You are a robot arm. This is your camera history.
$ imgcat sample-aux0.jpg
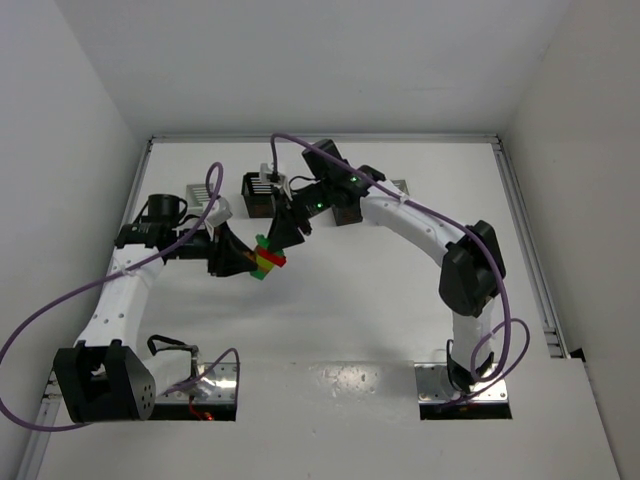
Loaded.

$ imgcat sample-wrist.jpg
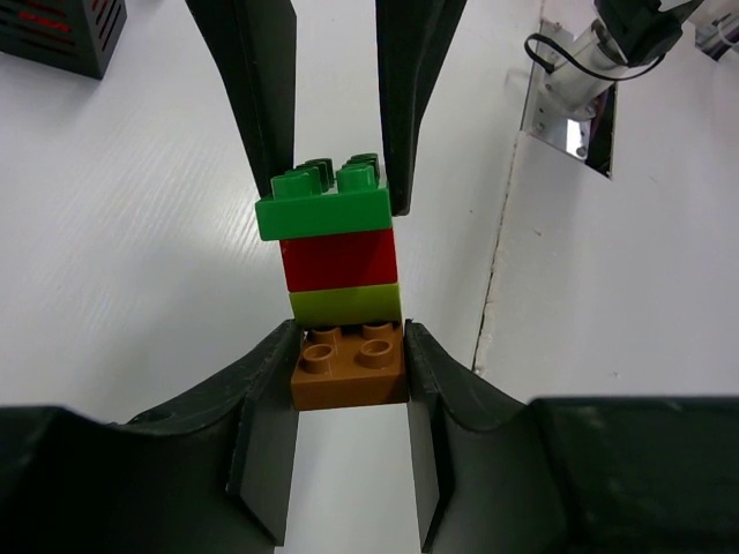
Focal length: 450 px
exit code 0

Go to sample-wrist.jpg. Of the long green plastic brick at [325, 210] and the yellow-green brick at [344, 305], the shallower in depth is the long green plastic brick.
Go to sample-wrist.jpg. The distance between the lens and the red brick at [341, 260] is 12.2 cm.
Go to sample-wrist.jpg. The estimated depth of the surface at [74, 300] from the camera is 30.8 cm.
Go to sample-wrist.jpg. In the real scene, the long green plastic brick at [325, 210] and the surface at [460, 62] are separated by 48.5 cm, point to point.
